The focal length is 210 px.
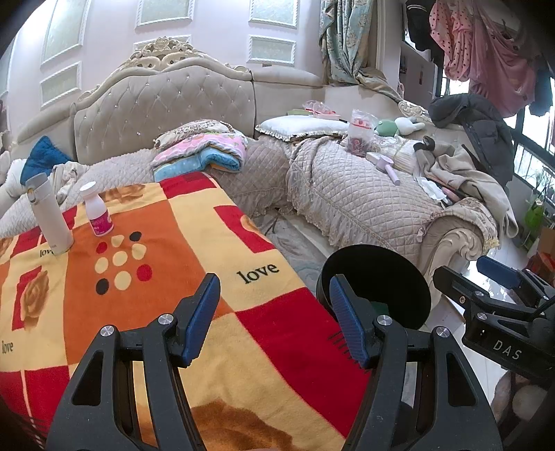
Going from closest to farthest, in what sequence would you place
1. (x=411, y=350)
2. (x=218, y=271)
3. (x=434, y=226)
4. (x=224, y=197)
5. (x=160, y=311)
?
(x=411, y=350), (x=160, y=311), (x=218, y=271), (x=224, y=197), (x=434, y=226)

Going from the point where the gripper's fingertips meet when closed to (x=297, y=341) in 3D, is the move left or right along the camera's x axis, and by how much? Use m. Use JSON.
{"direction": "right", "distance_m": 0.026}

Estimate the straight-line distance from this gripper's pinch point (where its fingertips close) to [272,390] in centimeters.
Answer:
12.5

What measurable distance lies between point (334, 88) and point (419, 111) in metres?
0.895

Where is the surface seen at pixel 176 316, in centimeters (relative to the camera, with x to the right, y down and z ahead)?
(-4.3, 3.9, 8.0)

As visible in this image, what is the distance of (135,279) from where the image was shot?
0.260m

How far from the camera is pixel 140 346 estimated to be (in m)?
0.062

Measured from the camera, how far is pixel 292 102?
166.5 centimetres

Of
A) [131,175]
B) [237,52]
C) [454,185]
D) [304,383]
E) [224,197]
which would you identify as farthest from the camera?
[237,52]

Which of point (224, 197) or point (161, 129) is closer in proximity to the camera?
point (224, 197)

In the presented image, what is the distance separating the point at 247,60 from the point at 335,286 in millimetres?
2011

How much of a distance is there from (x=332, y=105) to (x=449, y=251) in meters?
1.657

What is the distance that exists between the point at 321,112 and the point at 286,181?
71.3 cm

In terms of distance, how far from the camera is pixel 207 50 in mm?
1245

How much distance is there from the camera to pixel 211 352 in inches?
7.46

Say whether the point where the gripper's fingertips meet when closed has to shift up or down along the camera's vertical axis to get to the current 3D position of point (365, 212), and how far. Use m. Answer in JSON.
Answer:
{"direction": "up", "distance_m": 0.092}

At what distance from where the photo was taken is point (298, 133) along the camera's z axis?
4.294ft

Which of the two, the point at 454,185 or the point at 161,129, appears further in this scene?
the point at 161,129

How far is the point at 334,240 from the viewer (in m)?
1.004

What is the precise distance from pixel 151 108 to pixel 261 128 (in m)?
0.877

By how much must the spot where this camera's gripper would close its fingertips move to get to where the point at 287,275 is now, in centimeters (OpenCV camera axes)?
(1.9, 3.4, 16.3)

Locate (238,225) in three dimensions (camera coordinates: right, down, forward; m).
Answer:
(-0.065, -0.002, 0.383)

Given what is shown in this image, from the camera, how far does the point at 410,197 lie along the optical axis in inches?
28.17

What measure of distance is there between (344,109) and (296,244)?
1.273 m

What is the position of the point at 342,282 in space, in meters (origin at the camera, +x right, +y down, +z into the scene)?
(0.036, 0.030, 0.107)

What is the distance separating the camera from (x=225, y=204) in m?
0.443

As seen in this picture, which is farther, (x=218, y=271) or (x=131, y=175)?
(x=131, y=175)
